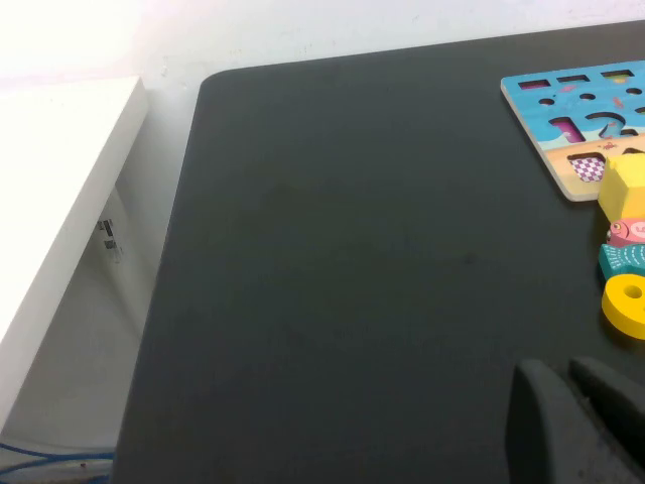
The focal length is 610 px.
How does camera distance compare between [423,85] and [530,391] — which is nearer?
[530,391]

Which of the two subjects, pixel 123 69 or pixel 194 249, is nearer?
pixel 194 249

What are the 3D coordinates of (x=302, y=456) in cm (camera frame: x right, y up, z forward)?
(-1.0, -9.3, 27.3)

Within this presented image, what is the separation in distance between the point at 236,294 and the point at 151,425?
0.302 ft

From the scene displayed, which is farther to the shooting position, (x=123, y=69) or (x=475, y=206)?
(x=123, y=69)

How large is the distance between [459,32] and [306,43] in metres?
0.159

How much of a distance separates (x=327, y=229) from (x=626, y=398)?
0.309m

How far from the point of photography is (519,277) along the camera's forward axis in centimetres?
34.8

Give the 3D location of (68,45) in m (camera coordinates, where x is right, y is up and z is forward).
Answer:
(-0.253, 0.200, 0.610)

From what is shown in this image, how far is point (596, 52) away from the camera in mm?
567

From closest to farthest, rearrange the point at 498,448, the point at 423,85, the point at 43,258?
1. the point at 498,448
2. the point at 43,258
3. the point at 423,85

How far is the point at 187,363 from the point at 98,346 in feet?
1.278

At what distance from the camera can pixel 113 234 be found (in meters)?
0.559

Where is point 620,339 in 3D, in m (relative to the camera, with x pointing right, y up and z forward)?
(0.148, -0.046, 0.309)

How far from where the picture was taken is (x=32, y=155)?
0.485m

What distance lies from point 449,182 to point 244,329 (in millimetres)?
185

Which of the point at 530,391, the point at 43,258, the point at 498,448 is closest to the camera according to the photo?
the point at 530,391

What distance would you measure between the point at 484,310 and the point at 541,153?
0.165m

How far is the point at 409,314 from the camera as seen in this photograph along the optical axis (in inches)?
13.15

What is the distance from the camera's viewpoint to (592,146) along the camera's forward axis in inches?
17.37

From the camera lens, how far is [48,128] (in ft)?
1.712

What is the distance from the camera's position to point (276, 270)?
37.2 cm

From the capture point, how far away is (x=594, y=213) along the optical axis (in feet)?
1.273
